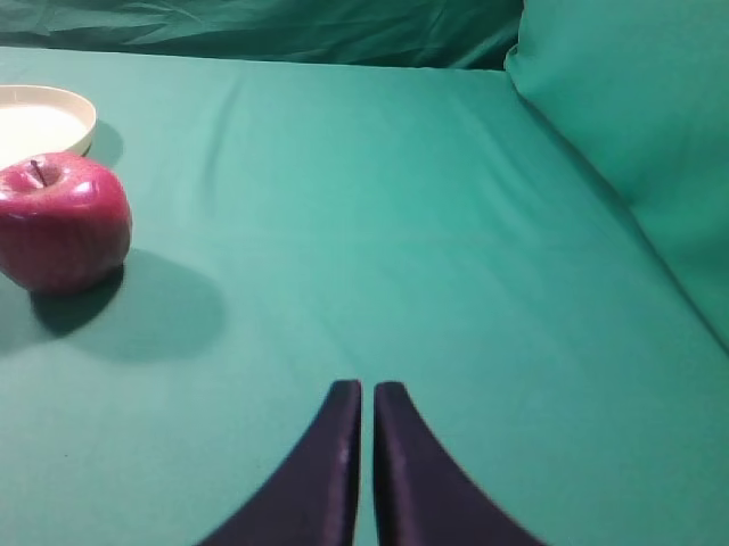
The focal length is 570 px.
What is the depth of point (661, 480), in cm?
26.3
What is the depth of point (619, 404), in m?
0.295
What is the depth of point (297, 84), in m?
0.614
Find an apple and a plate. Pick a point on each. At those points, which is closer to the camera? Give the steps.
Apple: pixel (64, 205), depth ≈ 29.8 cm
Plate: pixel (43, 120), depth ≈ 50.7 cm
Depths: 29.8 < 50.7
Closer: apple
